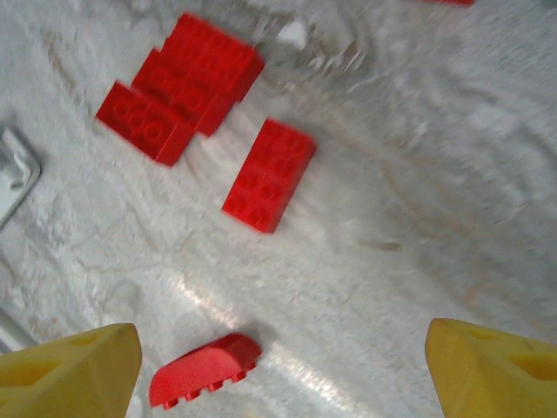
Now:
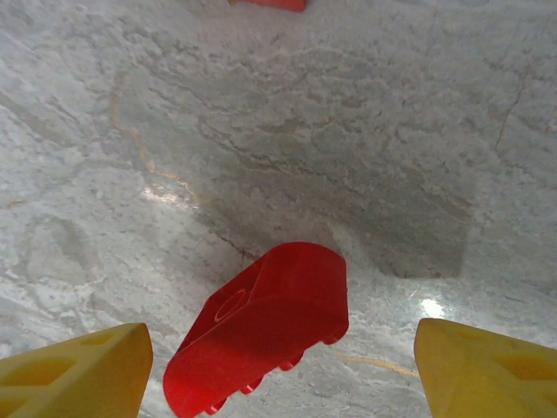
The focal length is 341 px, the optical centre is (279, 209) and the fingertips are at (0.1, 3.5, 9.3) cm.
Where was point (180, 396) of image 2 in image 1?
[156, 389]
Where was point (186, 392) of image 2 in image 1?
[160, 387]
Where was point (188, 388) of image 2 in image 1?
[162, 385]
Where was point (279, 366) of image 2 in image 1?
[207, 388]
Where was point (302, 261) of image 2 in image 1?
[237, 342]
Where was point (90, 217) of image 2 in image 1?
[150, 288]
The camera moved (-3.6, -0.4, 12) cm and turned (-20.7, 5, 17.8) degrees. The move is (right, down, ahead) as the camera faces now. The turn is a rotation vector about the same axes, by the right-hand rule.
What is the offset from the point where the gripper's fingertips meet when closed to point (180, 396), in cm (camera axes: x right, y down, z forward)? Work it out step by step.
Match in image 1: (156, 389)
Lens distortion: small
Without the rotation = (156, 389) rotated by (20.7, -5, -17.8) degrees = (177, 285)
Disparity in y = 285 - 396 = -111 px
Pixels from centre = 285 - 209 = 76 px
Depth = (focal length × move down - pixels from centre × move ahead) / disparity = (341 × (-0.4) - 76 × 12) / (-111) = (-136.4 - 912) / (-111) = -1048.4 / (-111) = 9.4 cm
Right of the camera = (x - centre x) × depth / focal length = (180 - 279) × 9.4 / 341 = -2.7 cm
Down from the camera = (y - centre y) × depth / focal length = (396 - 209) × 9.4 / 341 = 5.2 cm
Offset = (right, down, depth) - fingertips = (-2.7, 5.2, 9.4) - (0.1, 3.5, 9.3) = (-2.8, 1.7, 0.1) cm
Between the fingers? maybe
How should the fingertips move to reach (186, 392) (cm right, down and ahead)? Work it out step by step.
Match in image 1: (160, 387)
Lens distortion: small
Without the rotation = (160, 387) rotated by (20.7, -5, -17.8) degrees = (180, 283)
Disparity in y = 283 - 392 = -109 px
Pixels from centre = 283 - 209 = 74 px
Depth = (focal length × move down - pixels from centre × move ahead) / disparity = (341 × (-0.4) - 74 × 12) / (-109) = (-136.4 - 888) / (-109) = -1024.4 / (-109) = 9.4 cm
Right of the camera = (x - centre x) × depth / focal length = (186 - 279) × 9.4 / 341 = -2.6 cm
Down from the camera = (y - centre y) × depth / focal length = (392 - 209) × 9.4 / 341 = 5.0 cm
Offset = (right, down, depth) - fingertips = (-2.6, 5.0, 9.4) - (0.1, 3.5, 9.3) = (-2.7, 1.5, 0.1) cm
Between the fingers? maybe
